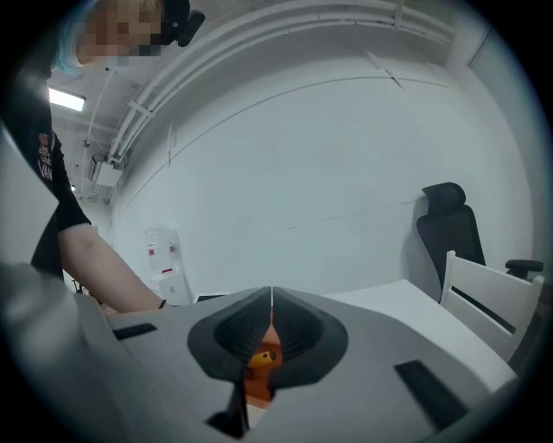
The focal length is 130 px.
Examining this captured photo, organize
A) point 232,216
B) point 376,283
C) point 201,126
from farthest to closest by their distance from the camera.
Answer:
1. point 201,126
2. point 232,216
3. point 376,283

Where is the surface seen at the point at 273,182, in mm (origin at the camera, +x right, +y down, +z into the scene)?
(-16, -252, 823)

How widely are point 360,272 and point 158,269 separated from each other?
1.605 m

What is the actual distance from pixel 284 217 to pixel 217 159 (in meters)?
0.752

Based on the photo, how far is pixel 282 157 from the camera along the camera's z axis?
0.805 metres

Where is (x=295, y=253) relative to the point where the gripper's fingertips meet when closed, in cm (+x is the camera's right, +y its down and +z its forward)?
(12.8, 14.6, 66.6)

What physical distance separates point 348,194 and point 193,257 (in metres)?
1.308

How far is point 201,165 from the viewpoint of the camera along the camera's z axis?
1.032 metres

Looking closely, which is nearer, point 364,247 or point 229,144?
point 364,247

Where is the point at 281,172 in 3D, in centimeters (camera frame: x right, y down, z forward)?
(3.4, -31.2, 80.8)

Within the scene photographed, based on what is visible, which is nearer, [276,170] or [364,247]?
[364,247]

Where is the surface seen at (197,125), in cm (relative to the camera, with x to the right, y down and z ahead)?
(-86.0, -104.5, 111.6)

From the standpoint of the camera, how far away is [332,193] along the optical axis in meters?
0.714

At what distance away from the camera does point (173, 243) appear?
1.101 meters

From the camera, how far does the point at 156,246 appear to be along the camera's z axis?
953 mm

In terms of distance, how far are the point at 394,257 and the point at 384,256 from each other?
2.77 inches

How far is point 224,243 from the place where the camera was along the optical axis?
3.070 feet

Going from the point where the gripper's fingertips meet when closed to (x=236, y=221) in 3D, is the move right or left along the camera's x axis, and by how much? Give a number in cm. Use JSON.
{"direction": "left", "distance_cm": 27.4}

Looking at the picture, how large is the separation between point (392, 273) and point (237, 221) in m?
1.063

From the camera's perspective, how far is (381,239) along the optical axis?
0.623m

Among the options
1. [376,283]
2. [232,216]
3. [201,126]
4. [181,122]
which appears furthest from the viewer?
[181,122]

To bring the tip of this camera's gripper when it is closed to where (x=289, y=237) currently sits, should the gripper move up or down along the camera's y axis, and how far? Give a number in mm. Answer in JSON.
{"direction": "down", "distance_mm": 46}

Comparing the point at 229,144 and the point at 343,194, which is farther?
the point at 229,144

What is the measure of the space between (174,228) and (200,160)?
0.739 metres

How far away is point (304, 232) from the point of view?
0.759 m

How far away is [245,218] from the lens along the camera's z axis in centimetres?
88.0

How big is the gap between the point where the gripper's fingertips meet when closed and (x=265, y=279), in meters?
0.802
